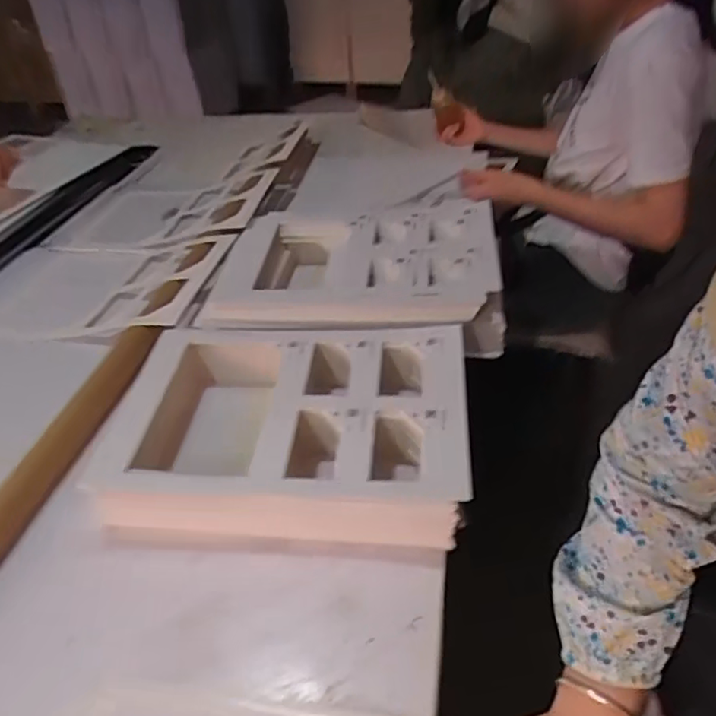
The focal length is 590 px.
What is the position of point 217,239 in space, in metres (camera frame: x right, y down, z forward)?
(-0.247, -0.208, 1.045)

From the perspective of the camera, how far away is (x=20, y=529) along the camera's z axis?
0.648 m

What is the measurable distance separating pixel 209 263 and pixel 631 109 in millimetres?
713

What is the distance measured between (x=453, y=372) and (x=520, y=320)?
20.05 inches

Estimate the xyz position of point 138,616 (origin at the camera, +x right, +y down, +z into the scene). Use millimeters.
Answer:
(-213, 252, 577)

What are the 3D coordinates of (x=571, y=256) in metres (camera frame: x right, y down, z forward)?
(0.397, -0.188, 1.100)

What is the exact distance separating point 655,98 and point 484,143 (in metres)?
0.618

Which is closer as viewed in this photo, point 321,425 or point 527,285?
point 321,425

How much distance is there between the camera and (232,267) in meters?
1.028

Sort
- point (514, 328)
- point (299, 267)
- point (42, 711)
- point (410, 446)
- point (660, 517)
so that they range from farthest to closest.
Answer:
point (514, 328) → point (299, 267) → point (410, 446) → point (42, 711) → point (660, 517)

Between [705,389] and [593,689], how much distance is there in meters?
0.234

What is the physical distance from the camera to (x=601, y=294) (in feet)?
3.801

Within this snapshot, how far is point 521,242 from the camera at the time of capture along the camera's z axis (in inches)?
45.69

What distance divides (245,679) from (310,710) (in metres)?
0.066

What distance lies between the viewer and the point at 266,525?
0.629 meters

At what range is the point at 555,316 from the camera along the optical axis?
1160mm

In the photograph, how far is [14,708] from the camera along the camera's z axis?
1.717 feet

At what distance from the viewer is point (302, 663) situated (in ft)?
1.762

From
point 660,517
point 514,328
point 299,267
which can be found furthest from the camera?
point 514,328

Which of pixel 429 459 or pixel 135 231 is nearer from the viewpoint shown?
pixel 429 459

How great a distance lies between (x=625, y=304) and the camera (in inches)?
46.72

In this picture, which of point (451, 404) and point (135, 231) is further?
point (135, 231)

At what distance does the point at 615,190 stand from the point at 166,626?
3.018 ft
